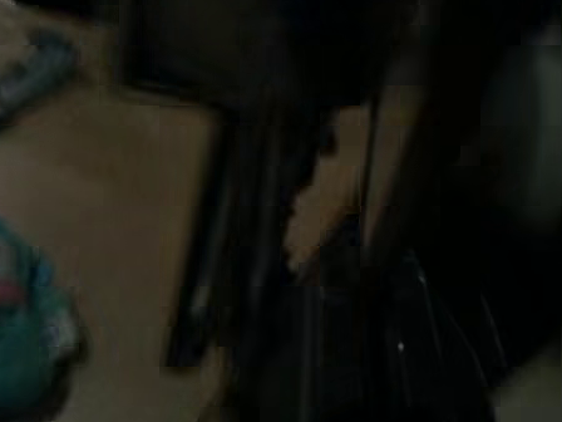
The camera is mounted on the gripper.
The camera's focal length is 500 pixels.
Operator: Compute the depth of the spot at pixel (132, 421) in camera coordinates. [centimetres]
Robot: 22.9 centimetres from the camera.
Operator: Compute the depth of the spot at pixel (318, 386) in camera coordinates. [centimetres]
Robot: Estimated at 6.5 centimetres.
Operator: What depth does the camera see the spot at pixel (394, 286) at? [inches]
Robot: Roughly 3.0 inches.
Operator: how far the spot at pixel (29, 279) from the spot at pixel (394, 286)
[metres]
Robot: It comes to 0.222 metres.
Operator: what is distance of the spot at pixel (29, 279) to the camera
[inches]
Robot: About 9.8 inches.
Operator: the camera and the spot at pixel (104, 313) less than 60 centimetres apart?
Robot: Yes.
